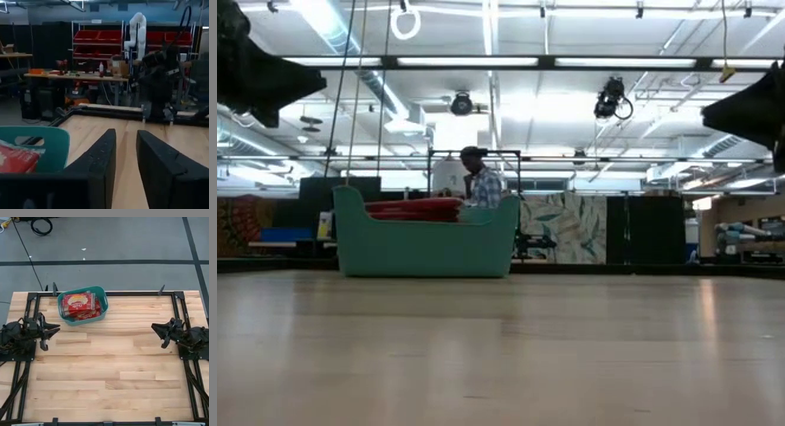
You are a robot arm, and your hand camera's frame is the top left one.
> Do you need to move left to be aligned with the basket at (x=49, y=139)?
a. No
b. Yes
b
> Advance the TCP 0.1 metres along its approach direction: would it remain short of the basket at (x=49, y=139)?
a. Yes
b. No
a
